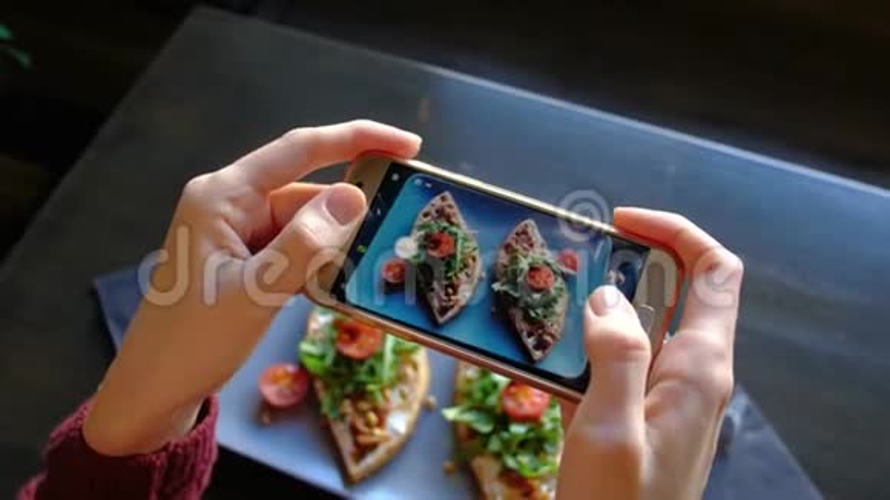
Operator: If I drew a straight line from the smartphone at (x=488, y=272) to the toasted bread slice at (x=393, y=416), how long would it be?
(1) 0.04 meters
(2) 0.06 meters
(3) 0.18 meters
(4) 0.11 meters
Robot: 4
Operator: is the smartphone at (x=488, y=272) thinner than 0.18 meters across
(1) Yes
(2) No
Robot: 1
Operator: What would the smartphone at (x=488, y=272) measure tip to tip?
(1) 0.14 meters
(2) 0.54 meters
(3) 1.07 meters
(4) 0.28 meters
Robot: 1
